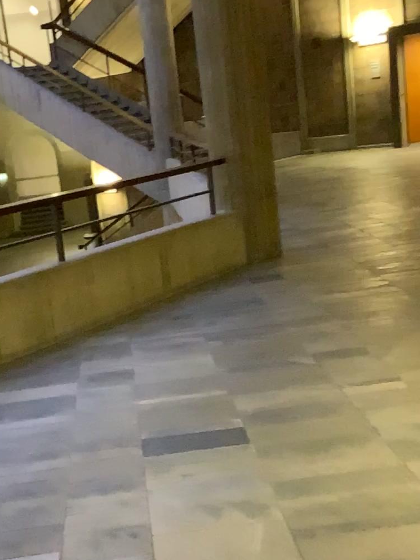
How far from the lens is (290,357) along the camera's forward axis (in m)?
4.75

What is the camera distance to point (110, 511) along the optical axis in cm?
313

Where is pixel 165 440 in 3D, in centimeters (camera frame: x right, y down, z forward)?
(-19, 68, 375)

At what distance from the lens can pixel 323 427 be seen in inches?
147

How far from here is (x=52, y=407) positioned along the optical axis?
4344 mm

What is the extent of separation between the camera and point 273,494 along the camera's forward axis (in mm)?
3146

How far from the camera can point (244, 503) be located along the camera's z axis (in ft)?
10.2

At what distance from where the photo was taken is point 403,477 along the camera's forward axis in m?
3.18

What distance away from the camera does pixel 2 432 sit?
13.3 ft

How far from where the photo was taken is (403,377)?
423 centimetres

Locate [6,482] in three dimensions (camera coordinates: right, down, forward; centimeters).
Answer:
(-81, 81, 346)
